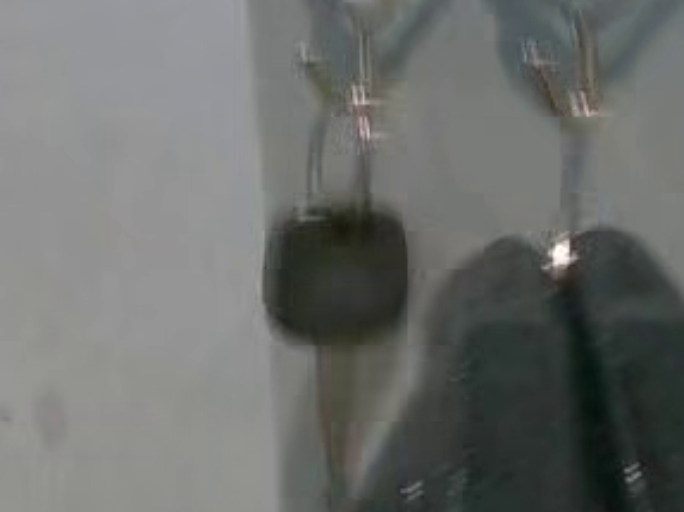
Pixel (506, 427) sits 6.7 centimeters from the camera.
Pixel (342, 60) sits 24.4 centimeters from the camera.
Pixel (137, 279) sits 35.4 centimeters from the camera.
Pixel (318, 351) sits 27.2 centimeters from the camera.
Pixel (215, 160) sits 30.4 centimeters from the camera.
Pixel (86, 506) sits 41.5 centimeters from the camera.
Measured from the camera, pixel (115, 105) is 34.8 centimeters away.
Pixel (86, 506) and pixel (318, 351) are 18.7 centimeters apart.
